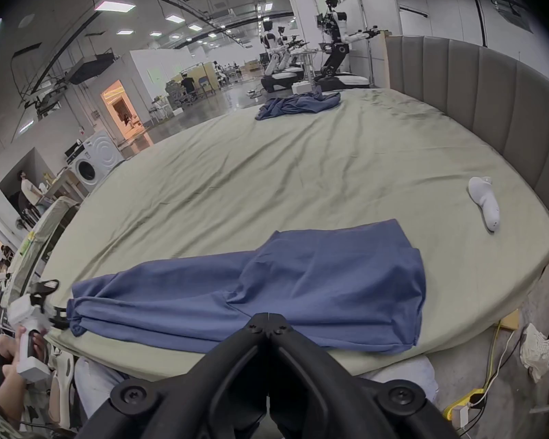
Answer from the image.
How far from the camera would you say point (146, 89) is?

459.8 centimetres

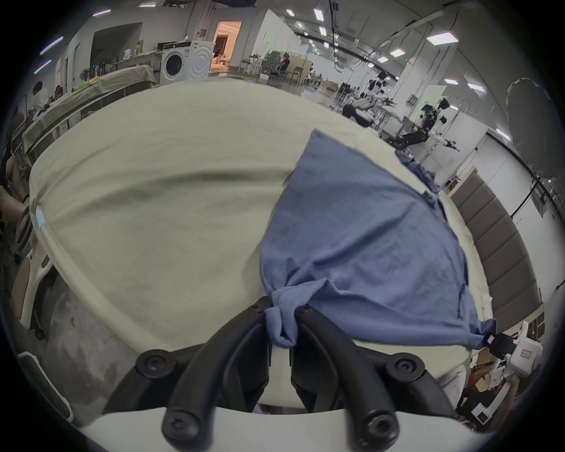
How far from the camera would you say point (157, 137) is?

19.7 centimetres

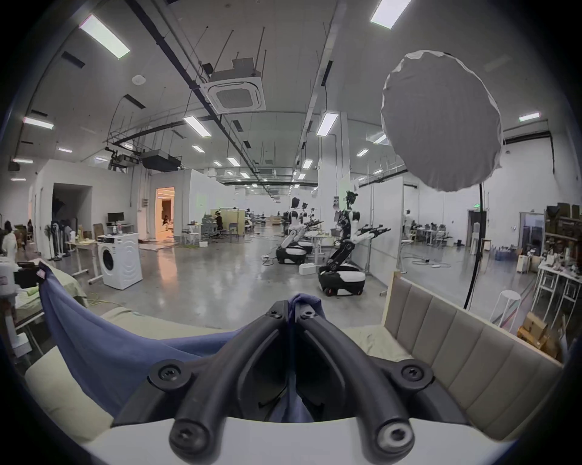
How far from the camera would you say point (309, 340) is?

7.2 centimetres

